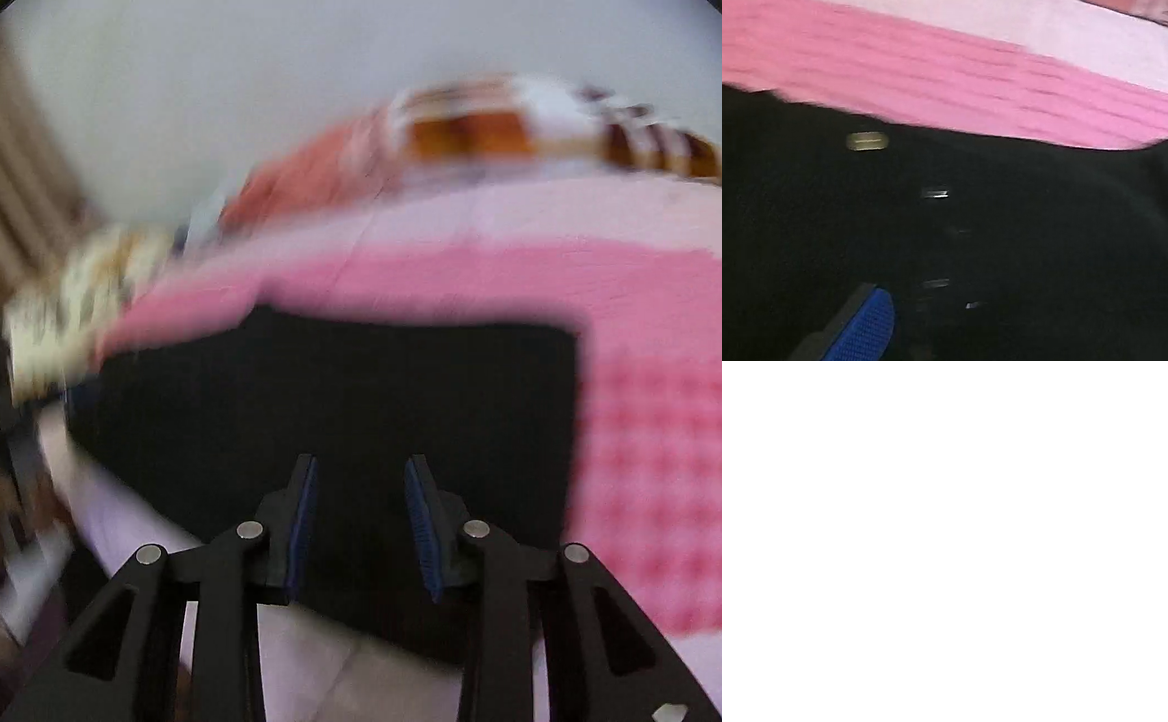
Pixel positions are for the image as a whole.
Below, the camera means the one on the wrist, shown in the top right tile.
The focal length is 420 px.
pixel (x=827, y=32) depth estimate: 30.5 cm.
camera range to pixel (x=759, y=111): 18.9 cm.
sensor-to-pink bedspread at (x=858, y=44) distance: 30.2 cm.
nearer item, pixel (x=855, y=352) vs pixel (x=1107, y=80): Pixel (x=855, y=352).
